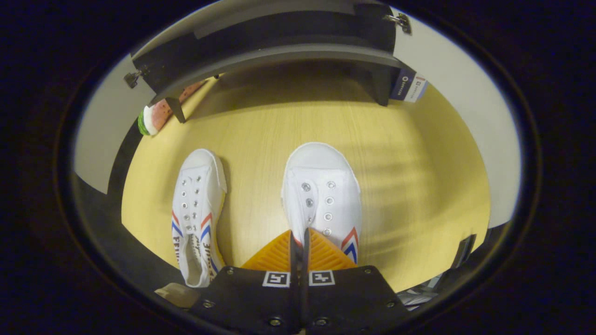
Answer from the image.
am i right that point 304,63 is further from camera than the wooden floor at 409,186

yes

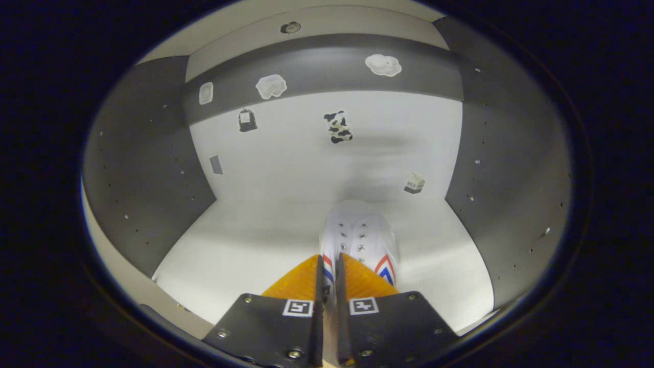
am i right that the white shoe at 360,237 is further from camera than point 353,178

no

